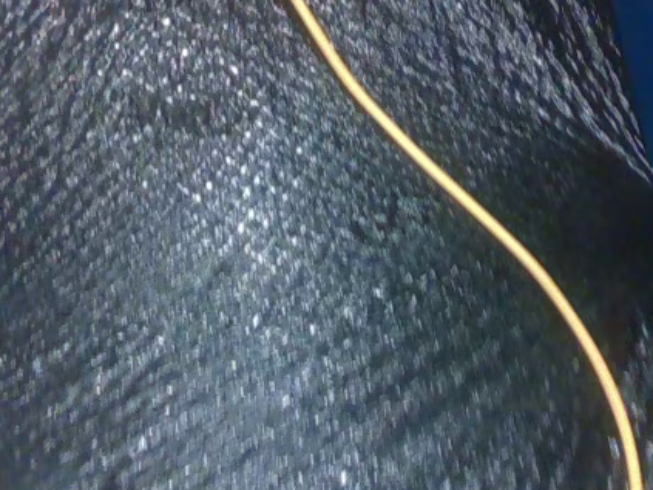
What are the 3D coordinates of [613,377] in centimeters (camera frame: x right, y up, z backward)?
(15.2, -7.0, -48.9)

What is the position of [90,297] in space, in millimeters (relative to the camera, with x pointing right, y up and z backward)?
(-119, -27, -485)

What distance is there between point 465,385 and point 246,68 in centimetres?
21.2

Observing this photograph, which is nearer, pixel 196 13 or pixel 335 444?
pixel 335 444

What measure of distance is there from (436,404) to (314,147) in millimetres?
156

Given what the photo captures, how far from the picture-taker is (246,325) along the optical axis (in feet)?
1.592

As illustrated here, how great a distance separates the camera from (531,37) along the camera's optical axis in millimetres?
553

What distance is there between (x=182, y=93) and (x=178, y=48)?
2.7 cm

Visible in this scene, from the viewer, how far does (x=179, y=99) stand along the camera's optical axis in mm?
523

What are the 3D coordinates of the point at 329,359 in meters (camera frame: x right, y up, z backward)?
(0.001, -0.059, -0.481)

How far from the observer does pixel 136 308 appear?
48.4 cm

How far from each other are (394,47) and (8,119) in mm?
213

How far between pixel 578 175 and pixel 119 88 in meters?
0.258

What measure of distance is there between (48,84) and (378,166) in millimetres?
181

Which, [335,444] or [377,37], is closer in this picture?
[335,444]

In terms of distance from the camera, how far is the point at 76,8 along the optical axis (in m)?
0.532

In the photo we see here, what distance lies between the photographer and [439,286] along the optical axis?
1.640 feet

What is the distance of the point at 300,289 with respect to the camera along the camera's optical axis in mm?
494

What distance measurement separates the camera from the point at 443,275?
1.648 ft

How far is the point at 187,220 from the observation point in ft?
1.648
